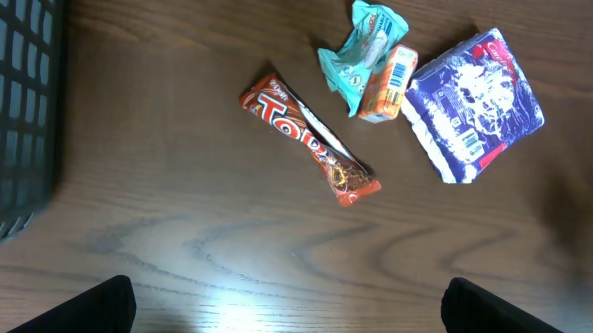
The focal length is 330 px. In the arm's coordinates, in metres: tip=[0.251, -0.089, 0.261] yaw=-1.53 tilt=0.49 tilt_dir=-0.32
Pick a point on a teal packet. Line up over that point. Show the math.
Teal packet: at (349, 65)
Where the gripper would land: (239, 211)
Gap right in the image ≈ 0.107 m
Gap up in the image ≈ 0.152 m
Image right, in the arm's axes = (cos(yaw), sin(yaw)) = (cos(-1.53), sin(-1.53)) = (0.041, -0.999)
Image up, in the arm's axes = (-sin(yaw), cos(yaw)) = (0.999, 0.041)
Move = gap right × image right + gap up × image up = 0.107 × (0.041, -0.999) + 0.152 × (0.999, 0.041) = (0.156, -0.101) m
Goal = tip + move = (0.251, -0.089) + (0.156, -0.101) = (0.407, -0.190) m
Distance to move = √(0.156² + (-0.101)²) = 0.186 m
Lined up before the move (within 0.02 m)? 0.186 ≥ 0.02, so no
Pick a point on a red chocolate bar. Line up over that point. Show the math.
Red chocolate bar: at (269, 100)
Where the gripper would land: (239, 211)
Gap right in the image ≈ 0.029 m
Gap up in the image ≈ 0.118 m
Image right, in the arm's axes = (cos(yaw), sin(yaw)) = (cos(-1.53), sin(-1.53)) = (0.041, -0.999)
Image up, in the arm's axes = (-sin(yaw), cos(yaw)) = (0.999, 0.041)
Move = gap right × image right + gap up × image up = 0.029 × (0.041, -0.999) + 0.118 × (0.999, 0.041) = (0.119, -0.024) m
Goal = tip + move = (0.251, -0.089) + (0.119, -0.024) = (0.370, -0.113) m
Distance to move = √(0.119² + (-0.024)²) = 0.121 m
Lined up before the move (within 0.02 m)? 0.121 ≥ 0.02, so no
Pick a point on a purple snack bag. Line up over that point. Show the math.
Purple snack bag: at (471, 110)
Where the gripper would land: (239, 211)
Gap right in the image ≈ 0.233 m
Gap up in the image ≈ 0.108 m
Image right, in the arm's axes = (cos(yaw), sin(yaw)) = (cos(-1.53), sin(-1.53)) = (0.041, -0.999)
Image up, in the arm's axes = (-sin(yaw), cos(yaw)) = (0.999, 0.041)
Move = gap right × image right + gap up × image up = 0.233 × (0.041, -0.999) + 0.108 × (0.999, 0.041) = (0.117, -0.228) m
Goal = tip + move = (0.251, -0.089) + (0.117, -0.228) = (0.368, -0.317) m
Distance to move = √(0.117² + (-0.228)²) = 0.256 m
Lined up before the move (within 0.02 m)? 0.256 ≥ 0.02, so no
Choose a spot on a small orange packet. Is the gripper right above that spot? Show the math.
Small orange packet: at (387, 85)
Where the gripper would land: (239, 211)
Gap right in the image ≈ 0.144 m
Gap up in the image ≈ 0.131 m
Image right, in the arm's axes = (cos(yaw), sin(yaw)) = (cos(-1.53), sin(-1.53)) = (0.041, -0.999)
Image up, in the arm's axes = (-sin(yaw), cos(yaw)) = (0.999, 0.041)
Move = gap right × image right + gap up × image up = 0.144 × (0.041, -0.999) + 0.131 × (0.999, 0.041) = (0.137, -0.138) m
Goal = tip + move = (0.251, -0.089) + (0.137, -0.138) = (0.388, -0.227) m
Distance to move = √(0.137² + (-0.138)²) = 0.194 m
Lined up (within 0.02 m)? 0.194 ≥ 0.02, so no
